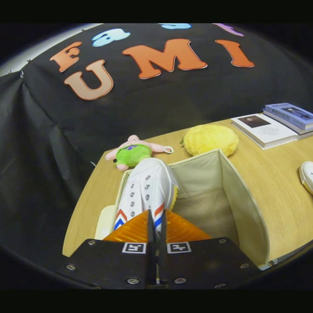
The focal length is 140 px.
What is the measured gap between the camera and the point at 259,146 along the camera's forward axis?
15.23 inches

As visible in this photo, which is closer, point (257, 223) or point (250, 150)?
point (257, 223)

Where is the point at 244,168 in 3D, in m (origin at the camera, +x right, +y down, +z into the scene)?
(0.246, 0.035, 0.345)

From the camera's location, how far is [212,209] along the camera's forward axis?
266 mm

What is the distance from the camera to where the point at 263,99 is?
0.60 m

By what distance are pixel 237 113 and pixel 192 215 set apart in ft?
2.36

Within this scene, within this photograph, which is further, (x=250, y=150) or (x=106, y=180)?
(x=106, y=180)

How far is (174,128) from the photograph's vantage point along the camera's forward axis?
815mm

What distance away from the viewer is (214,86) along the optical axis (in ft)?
2.02

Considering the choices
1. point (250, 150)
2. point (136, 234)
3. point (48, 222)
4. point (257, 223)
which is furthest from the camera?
point (48, 222)

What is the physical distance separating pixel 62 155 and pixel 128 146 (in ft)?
2.22

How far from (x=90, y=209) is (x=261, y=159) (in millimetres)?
588

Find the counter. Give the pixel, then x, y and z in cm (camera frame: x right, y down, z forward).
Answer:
[279, 174], at (32.5, 5.0, 26.7)

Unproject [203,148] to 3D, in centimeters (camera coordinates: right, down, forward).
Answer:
(13.1, -2.7, 38.5)

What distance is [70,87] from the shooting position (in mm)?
651

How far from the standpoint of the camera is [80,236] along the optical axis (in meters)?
0.33

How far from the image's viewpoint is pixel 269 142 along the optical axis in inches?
13.77

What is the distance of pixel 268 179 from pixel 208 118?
0.56m
